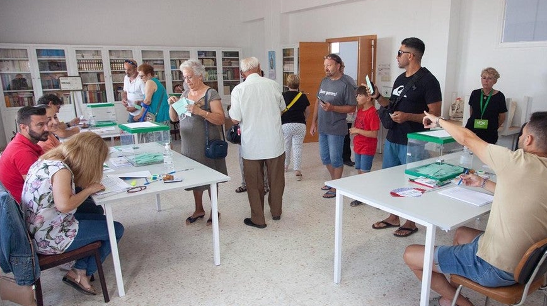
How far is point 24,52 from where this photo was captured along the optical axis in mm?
7049

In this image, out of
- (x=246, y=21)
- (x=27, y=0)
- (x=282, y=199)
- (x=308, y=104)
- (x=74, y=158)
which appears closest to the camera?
(x=74, y=158)

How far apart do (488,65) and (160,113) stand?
446 cm

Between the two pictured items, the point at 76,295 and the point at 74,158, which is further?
the point at 76,295

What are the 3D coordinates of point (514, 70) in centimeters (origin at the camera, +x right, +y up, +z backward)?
(306, 105, -391)

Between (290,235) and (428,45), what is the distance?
344 cm

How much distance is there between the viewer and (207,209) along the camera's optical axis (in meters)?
3.92

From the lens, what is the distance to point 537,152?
1.56m

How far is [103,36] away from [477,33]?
738 centimetres

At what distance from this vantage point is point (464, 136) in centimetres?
166

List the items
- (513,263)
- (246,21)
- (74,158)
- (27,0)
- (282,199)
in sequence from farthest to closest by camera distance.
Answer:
(246,21), (27,0), (282,199), (74,158), (513,263)

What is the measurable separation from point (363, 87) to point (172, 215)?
2.44 meters

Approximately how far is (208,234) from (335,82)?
2082 mm

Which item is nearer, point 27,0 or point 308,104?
point 308,104

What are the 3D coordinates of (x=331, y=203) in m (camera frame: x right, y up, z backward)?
(0.69, -0.58, -3.92)

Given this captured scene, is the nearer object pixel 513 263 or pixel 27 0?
pixel 513 263

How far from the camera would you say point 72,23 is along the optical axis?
741cm

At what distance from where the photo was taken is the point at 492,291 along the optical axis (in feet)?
5.36

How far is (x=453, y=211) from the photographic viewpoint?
184 cm

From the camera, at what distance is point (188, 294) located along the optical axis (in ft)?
8.21

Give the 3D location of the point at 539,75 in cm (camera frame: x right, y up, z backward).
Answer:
(321, 93, -369)

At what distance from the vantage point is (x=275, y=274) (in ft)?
8.75

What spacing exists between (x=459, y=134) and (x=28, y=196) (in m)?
2.43
